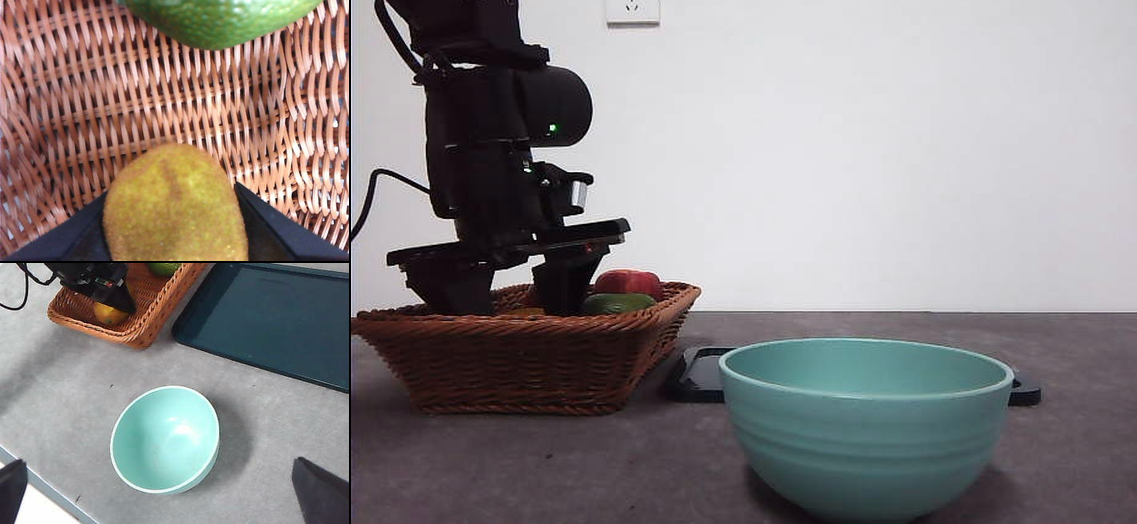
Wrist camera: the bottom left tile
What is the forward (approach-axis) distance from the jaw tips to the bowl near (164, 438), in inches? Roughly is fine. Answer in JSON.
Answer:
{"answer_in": 11}
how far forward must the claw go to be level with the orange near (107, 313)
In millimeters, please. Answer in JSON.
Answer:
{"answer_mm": 431}
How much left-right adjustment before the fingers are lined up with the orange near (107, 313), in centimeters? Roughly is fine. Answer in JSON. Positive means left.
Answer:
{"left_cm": 8}
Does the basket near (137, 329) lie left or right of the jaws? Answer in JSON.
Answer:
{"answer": "left"}
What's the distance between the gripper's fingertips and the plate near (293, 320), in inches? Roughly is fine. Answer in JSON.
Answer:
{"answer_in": 15}
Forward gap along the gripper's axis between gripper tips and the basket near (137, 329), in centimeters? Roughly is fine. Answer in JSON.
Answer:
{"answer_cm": 35}
